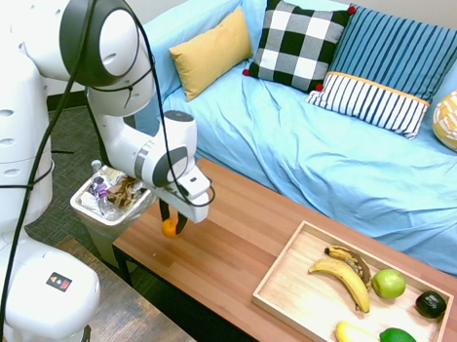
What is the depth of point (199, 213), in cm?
94.2
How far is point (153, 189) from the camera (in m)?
1.03
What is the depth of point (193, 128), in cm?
86.0
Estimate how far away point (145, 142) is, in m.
0.83
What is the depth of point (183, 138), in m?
0.84
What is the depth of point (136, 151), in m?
0.81
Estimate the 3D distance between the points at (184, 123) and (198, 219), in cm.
24.7
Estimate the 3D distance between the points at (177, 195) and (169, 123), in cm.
20.8
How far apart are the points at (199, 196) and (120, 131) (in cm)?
25.7
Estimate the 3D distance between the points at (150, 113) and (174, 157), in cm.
18.6
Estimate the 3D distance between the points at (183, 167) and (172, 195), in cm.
17.0
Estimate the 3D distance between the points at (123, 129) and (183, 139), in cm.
13.0
